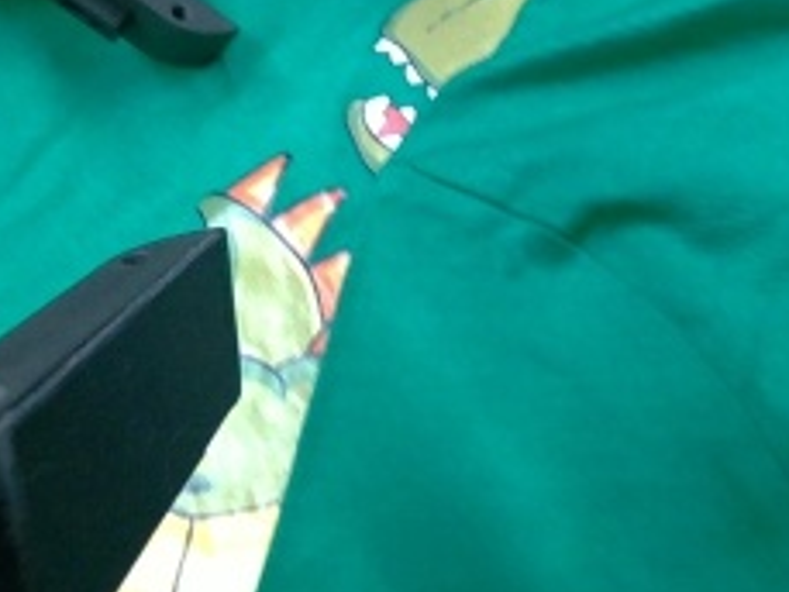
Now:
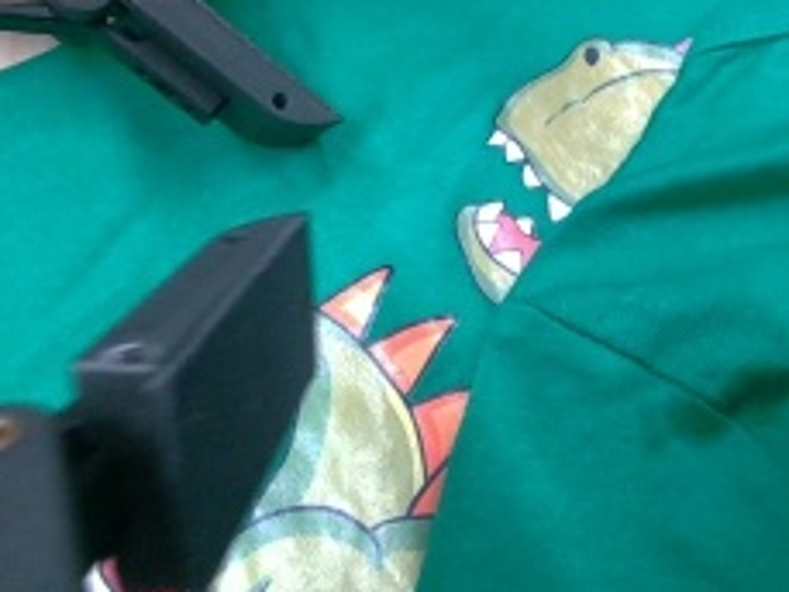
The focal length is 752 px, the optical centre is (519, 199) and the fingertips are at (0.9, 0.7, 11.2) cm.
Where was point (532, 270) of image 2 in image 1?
[410, 139]
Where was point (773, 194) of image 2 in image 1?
[617, 66]
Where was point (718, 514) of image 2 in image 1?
[567, 322]
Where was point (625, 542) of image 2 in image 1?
[489, 350]
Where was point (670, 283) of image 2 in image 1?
[525, 140]
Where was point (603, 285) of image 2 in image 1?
[468, 146]
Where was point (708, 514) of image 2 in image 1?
[559, 323]
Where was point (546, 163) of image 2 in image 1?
[427, 63]
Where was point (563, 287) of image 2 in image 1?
[435, 149]
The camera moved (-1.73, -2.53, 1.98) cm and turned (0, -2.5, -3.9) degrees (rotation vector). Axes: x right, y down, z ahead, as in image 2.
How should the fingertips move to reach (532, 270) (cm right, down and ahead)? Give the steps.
Match in image 1: (410, 139)
Lens distortion: small
Without the rotation = (410, 139) rotated by (0, 2.5, 3.9) degrees = (448, 133)
Shift in y = 133 − 270 = -137 px
Pixels from centre = 133 − 199 = -66 px
Depth = (focal length × move down − pixels from centre × move ahead) / shift = (752 × (-2.53) − (-66) × 1.98) / (-137) = (-1902.56 − (-130.68)) / (-137) = -1771.88 / (-137) = 12.9 cm
Right of the camera = (x − centre x) × depth / focal length = (532 − 519) × 12.9 / 752 = 0.2 cm
Down from the camera = (y − centre y) × depth / focal length = (270 − 199) × 12.9 / 752 = 1.2 cm
From the fingertips = (right, down, depth) − fingertips = (0.2, 1.2, 12.9) − (0.9, 0.7, 11.2) = (-0.7, 0.5, 1.7) cm
Between the fingers? maybe
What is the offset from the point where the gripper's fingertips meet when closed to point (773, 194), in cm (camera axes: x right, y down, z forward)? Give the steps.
Match in image 1: (617, 66)
Lens distortion: small
Without the rotation = (617, 66) rotated by (0, 2.5, 3.9) degrees = (659, 73)
Shift in y = 73 − 194 = -121 px
Pixels from centre = 73 − 199 = -126 px
Depth = (focal length × move down − pixels from centre × move ahead) / shift = (752 × (-2.53) − (-126) × 1.98) / (-121) = (-1902.56 − (-249.48)) / (-121) = -1653.08 / (-121) = 13.7 cm
Right of the camera = (x − centre x) × depth / focal length = (773 − 519) × 13.7 / 752 = 4.6 cm
Down from the camera = (y − centre y) × depth / focal length = (194 − 199) × 13.7 / 752 = -0.1 cm
From the fingertips = (right, down, depth) − fingertips = (4.6, -0.1, 13.7) − (0.9, 0.7, 11.2) = (3.7, -0.8, 2.5) cm
Between the fingers? no
